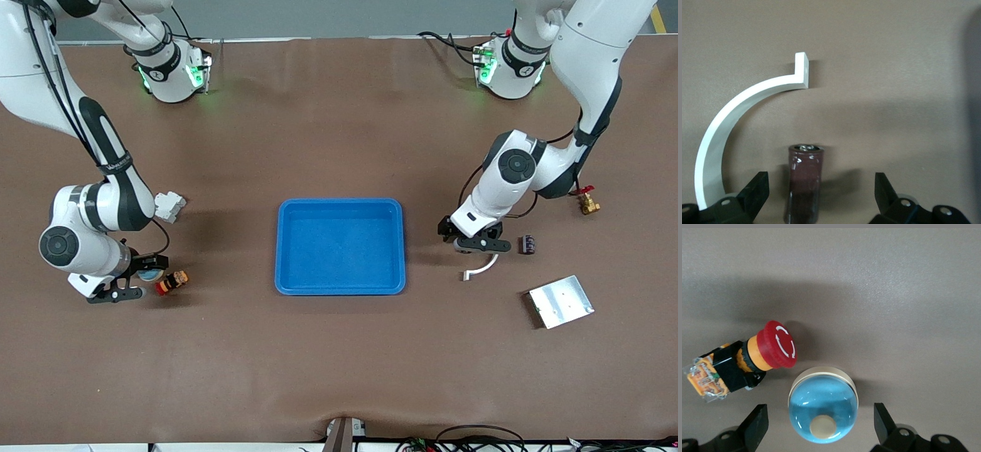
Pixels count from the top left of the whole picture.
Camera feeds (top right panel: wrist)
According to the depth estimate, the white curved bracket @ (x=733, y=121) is 154 millimetres from the camera.
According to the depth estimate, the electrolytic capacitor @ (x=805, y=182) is 142 millimetres from the camera.
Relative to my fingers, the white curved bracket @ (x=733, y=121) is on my left.
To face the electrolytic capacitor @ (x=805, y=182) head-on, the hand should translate 12 millimetres to the left and 11 millimetres up.
